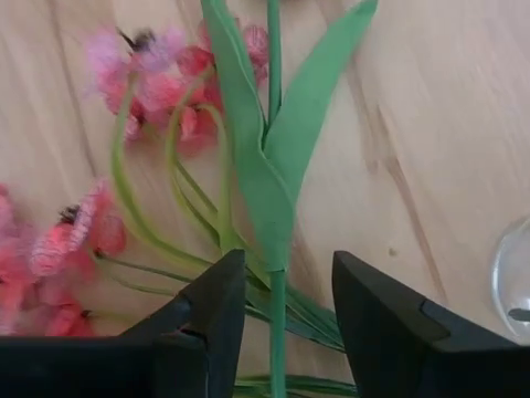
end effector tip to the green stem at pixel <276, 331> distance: 26 mm
